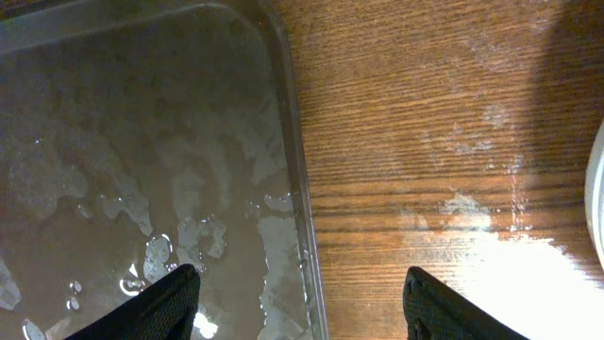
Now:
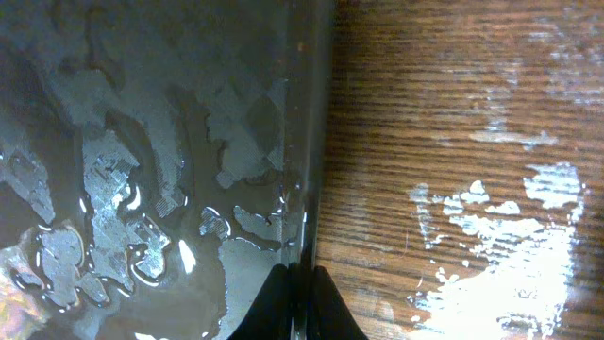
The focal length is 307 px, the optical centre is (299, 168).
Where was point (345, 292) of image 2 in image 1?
[393, 215]
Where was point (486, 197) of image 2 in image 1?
[462, 131]
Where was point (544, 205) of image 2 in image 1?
[494, 128]
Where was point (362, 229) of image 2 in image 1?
[396, 168]
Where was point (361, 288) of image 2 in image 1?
[403, 209]
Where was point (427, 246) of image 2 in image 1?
[436, 169]
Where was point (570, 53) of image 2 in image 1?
[481, 47]
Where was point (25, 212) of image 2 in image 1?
[167, 209]
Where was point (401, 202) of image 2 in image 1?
[415, 145]
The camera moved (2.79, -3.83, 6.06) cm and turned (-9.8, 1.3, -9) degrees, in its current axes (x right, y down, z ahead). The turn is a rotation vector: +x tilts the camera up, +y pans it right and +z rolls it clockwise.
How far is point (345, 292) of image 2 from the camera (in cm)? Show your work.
Same point in image 1: (393, 215)
Lens distortion: small
With the camera's turn undone = (393, 215) rotated by (9.8, -1.3, 9) degrees = (380, 175)
Parallax in y = 175 - 292 = -117 px
Pixels from centre = 175 - 168 = 7 px
Depth = (focal length * move down - pixels from centre * move ahead) / parallax = (307 * (-3.83) - 7 * 6.06) / (-117) = (-1175.81 - 42.42) / (-117) = -1218.23 / (-117) = 10.4 cm
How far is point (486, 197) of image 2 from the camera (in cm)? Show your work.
Same point in image 1: (462, 131)
Lens distortion: small
With the camera's turn undone = (462, 131) rotated by (9.8, -1.3, 9) degrees = (466, 103)
Parallax in y = 103 - 197 = -94 px
Pixels from centre = 103 - 168 = -65 px
Depth = (focal length * move down - pixels from centre * move ahead) / parallax = (307 * (-3.83) - (-65) * 6.06) / (-94) = (-1175.81 - (-393.9)) / (-94) = -781.91 / (-94) = 8.3 cm
